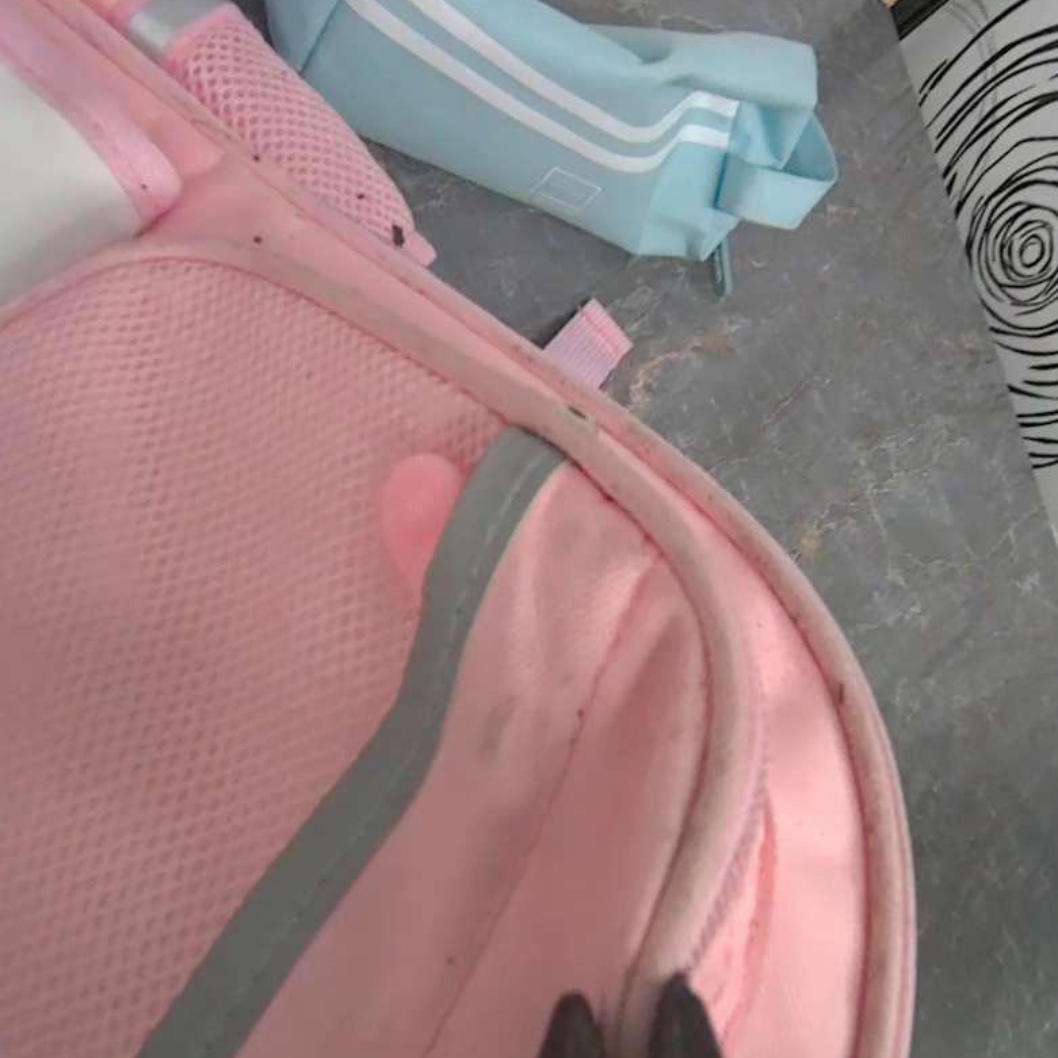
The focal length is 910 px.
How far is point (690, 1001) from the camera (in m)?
0.09
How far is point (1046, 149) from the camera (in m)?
0.66
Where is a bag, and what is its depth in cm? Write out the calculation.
Position in the image: (653, 136)
Edge pixels: (270, 16), (833, 181)
Size in the image = √((833 - 270)² + (181 - 16)²) = 587 px
Actual size ≈ 23.9 cm
Distance = focal length · actual size / size in the image = 910 · 23.9 / 587 = 37.1 cm
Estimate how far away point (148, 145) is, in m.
0.19
